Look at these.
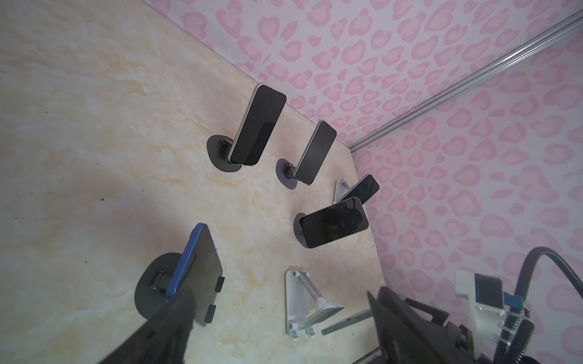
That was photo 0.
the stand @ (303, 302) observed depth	0.44 m.
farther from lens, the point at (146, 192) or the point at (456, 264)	The point at (456, 264).
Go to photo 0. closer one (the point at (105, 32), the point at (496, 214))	The point at (105, 32).
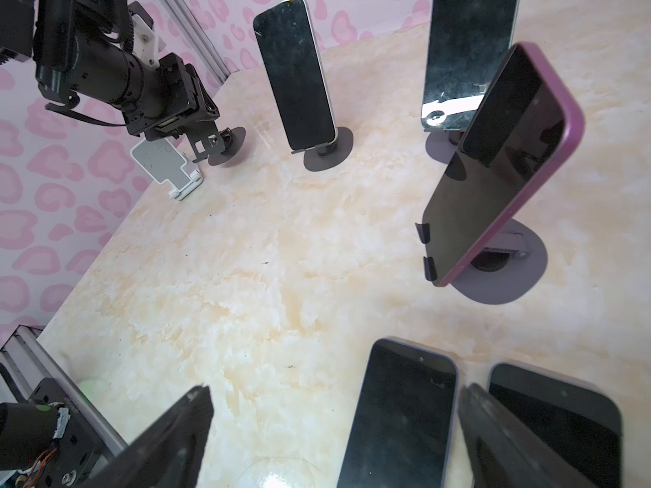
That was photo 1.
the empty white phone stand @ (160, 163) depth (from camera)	0.50 m.
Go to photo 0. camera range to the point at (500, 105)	0.67 m.
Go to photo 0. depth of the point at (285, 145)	0.62 m.
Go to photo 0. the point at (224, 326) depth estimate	0.32 m.
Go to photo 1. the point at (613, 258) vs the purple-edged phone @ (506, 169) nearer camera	The purple-edged phone @ (506, 169).
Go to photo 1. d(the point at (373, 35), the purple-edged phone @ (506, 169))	0.57 m.
